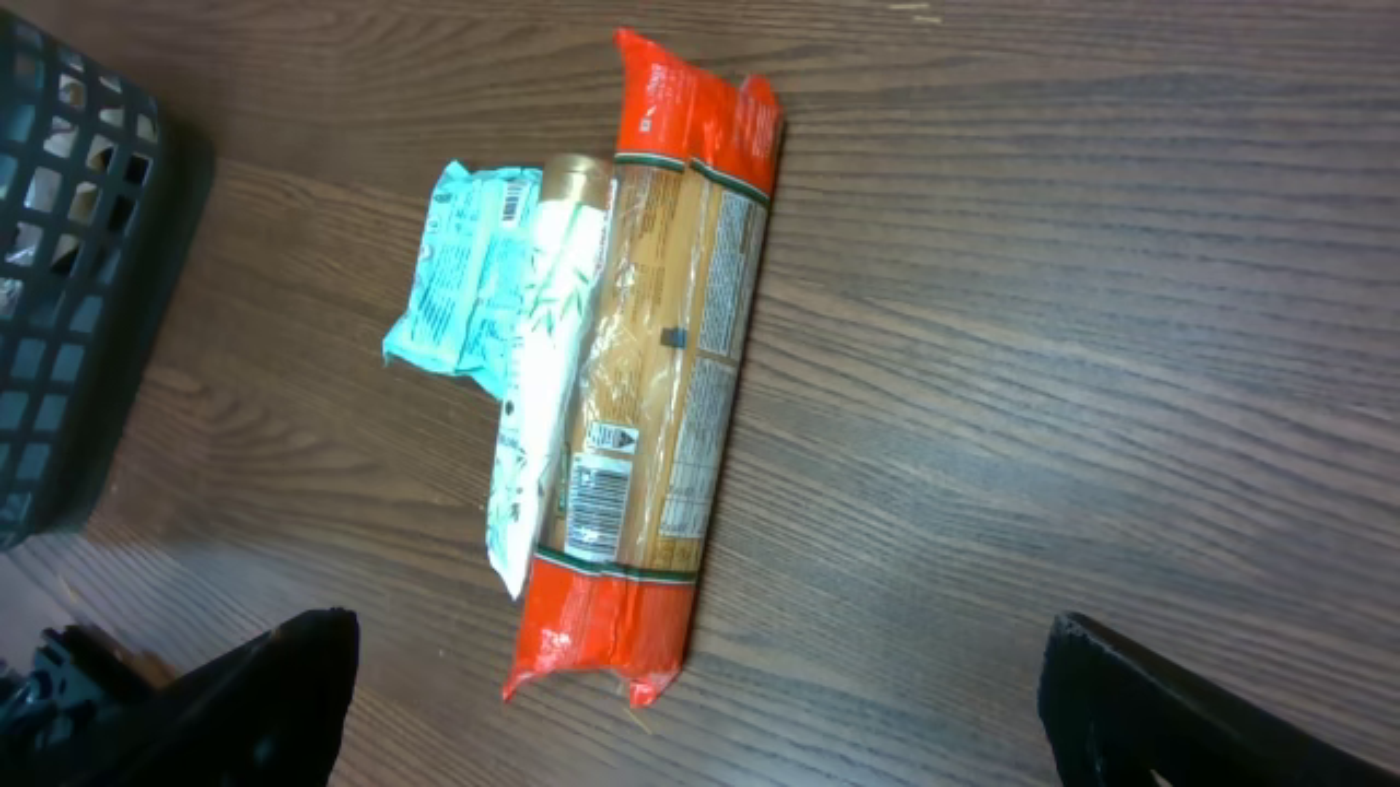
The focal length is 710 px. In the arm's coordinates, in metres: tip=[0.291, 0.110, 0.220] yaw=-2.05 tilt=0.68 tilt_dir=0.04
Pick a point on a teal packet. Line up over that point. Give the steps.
Teal packet: pixel (453, 329)
Where the gripper would land: (893, 545)
Offset right in the picture: about -0.221 m
Offset up in the picture: about 0.108 m
Picture right, in the arm's axes = (cos(yaw), sin(yaw)) = (cos(-2.05), sin(-2.05)) = (-0.461, -0.887)
Picture up, in the arm's axes = (-sin(yaw), cos(yaw)) = (0.887, -0.461)
Move = offset right * picture right + offset up * picture up = -0.221 * (-0.461, -0.887) + 0.108 * (0.887, -0.461) = (0.198, 0.146) m
New position = tip + move = (0.291, 0.110) + (0.198, 0.146) = (0.489, 0.256) m
Distance to move = sqrt(0.198^2 + 0.146^2) = 0.246 m
Lined up before the move (within 0.02 m)? 0.246 >= 0.02, so no
